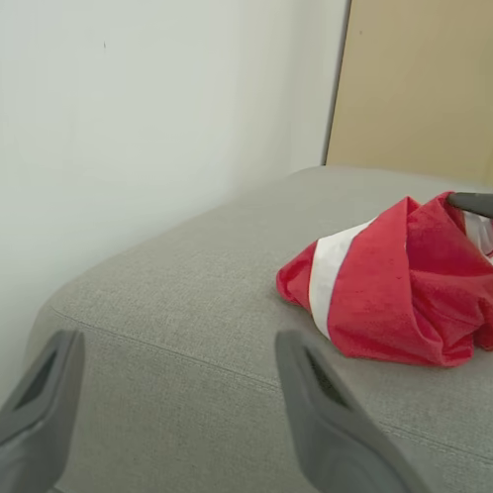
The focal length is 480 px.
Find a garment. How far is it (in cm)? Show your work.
Pixel: (407, 295)
Edges: (374, 219), (431, 365)
Apparent size = √((431 − 374)² + (365 − 219)²) = 157 px
Actual size ≈ 13.1 cm
Depth = focal length × actual size ÷ apparent size = 480 × 13.1 ÷ 157 = 40.1 cm
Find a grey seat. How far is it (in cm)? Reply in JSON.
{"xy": [182, 478], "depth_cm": 45.5}
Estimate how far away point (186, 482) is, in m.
0.45
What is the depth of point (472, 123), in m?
1.49
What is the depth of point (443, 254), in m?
0.38
